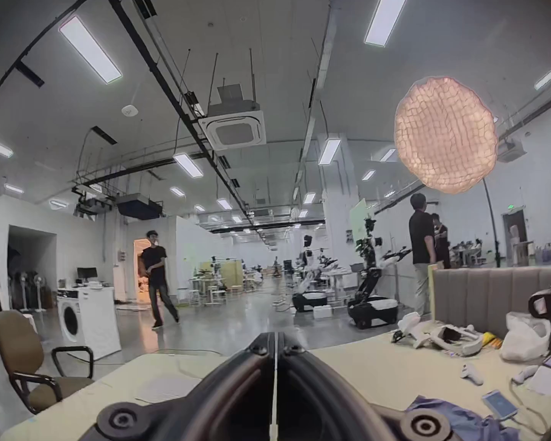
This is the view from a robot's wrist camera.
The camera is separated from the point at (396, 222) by 3371 mm.
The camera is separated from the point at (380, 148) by 7457 mm.
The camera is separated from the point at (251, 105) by 3175 mm.
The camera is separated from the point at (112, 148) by 5637 mm.
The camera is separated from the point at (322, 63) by 3049 mm.
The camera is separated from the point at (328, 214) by 6555 mm.
